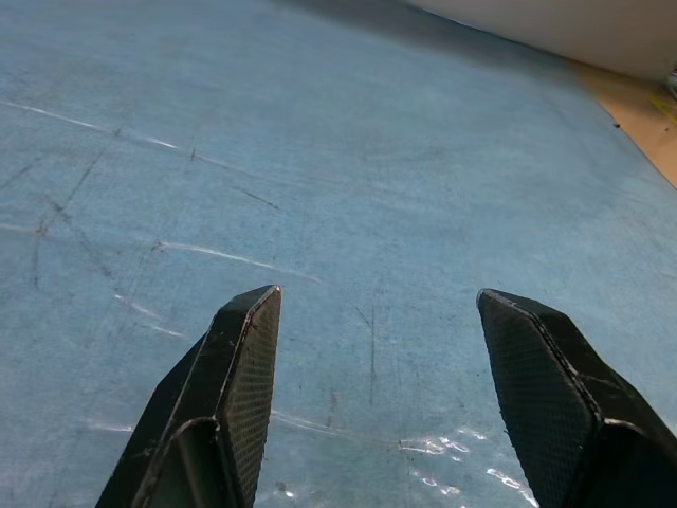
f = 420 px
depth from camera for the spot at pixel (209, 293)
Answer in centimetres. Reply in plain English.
I'd say 14.7 cm.
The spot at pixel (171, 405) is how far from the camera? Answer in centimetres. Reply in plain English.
Roughly 6.3 cm.
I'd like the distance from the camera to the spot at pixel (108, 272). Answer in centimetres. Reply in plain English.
Estimated at 14.2 cm.
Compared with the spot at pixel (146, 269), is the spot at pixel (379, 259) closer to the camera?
no
